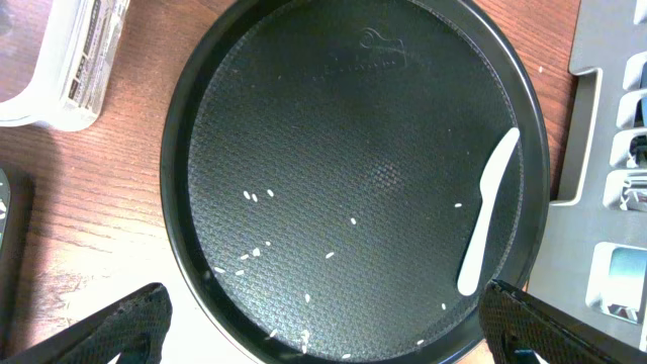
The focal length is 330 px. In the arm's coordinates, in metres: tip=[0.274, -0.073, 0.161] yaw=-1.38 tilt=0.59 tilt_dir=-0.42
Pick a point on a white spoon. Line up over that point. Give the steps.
White spoon: pixel (499, 158)
Where the gripper would land: (246, 229)
Gap right in the image ≈ 0.248 m
Gap up in the image ≈ 0.064 m
Image right, in the arm's axes = (cos(yaw), sin(yaw)) = (cos(-1.38), sin(-1.38)) = (0.190, -0.982)
Image up, in the arm's axes = (-sin(yaw), cos(yaw)) = (0.982, 0.190)
Move = gap right * image right + gap up * image up = 0.248 * (0.190, -0.982) + 0.064 * (0.982, 0.190) = (0.110, -0.231) m
Goal = tip + move = (0.274, -0.073) + (0.110, -0.231) = (0.384, -0.304) m
Length of the move = sqrt(0.110^2 + (-0.231)^2) = 0.256 m
Already lined up (within 0.02 m)? 0.256 >= 0.02, so no
